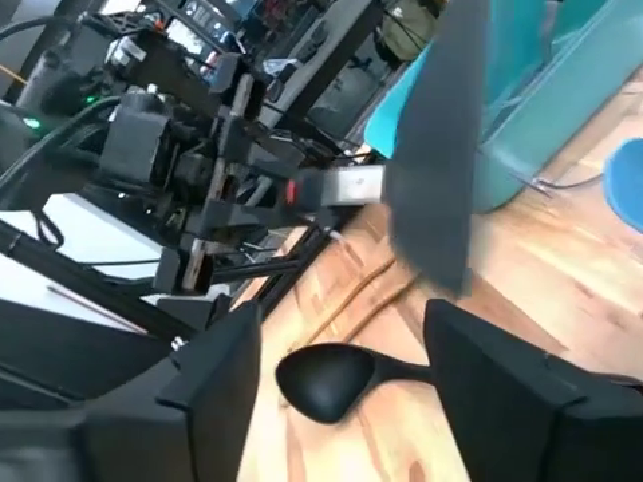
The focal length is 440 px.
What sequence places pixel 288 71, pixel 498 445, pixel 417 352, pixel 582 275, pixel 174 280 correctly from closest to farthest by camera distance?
pixel 498 445 → pixel 174 280 → pixel 582 275 → pixel 417 352 → pixel 288 71

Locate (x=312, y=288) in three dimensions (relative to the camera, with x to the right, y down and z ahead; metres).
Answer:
(-0.014, 0.075, 0.691)

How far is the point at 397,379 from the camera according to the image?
0.42 m

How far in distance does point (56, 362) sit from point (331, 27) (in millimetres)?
2603

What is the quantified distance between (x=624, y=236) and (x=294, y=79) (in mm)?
953

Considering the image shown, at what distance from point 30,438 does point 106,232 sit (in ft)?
12.44

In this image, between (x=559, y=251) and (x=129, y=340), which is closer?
(x=559, y=251)

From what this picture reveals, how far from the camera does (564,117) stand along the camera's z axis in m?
0.40

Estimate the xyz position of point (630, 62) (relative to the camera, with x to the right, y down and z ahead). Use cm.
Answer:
(27.4, -15.9, 39.0)

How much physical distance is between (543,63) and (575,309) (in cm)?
33.8

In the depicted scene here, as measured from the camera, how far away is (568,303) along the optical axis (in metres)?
0.33

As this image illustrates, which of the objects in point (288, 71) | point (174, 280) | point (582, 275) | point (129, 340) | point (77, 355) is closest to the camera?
point (174, 280)

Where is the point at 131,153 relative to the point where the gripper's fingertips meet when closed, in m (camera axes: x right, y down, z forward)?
(-0.128, -0.074, 0.162)

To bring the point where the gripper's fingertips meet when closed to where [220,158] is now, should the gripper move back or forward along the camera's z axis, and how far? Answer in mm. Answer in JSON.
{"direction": "forward", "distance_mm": 195}

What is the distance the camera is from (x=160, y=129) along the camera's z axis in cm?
26.8

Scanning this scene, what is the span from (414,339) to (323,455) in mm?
153

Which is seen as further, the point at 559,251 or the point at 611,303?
the point at 559,251

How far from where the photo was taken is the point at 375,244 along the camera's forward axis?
613 millimetres

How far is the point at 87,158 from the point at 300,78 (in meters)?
0.87

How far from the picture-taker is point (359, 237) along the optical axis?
660 mm

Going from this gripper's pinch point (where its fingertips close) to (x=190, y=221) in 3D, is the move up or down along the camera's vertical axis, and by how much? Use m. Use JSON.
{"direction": "up", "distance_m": 0.032}

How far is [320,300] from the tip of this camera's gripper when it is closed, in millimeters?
541

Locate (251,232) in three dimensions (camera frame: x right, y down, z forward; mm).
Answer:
(-54, -7, 331)

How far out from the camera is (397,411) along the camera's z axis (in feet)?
1.32

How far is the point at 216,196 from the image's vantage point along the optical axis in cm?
31.1

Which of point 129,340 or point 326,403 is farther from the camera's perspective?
point 129,340

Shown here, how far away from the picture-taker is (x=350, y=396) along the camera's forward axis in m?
0.44
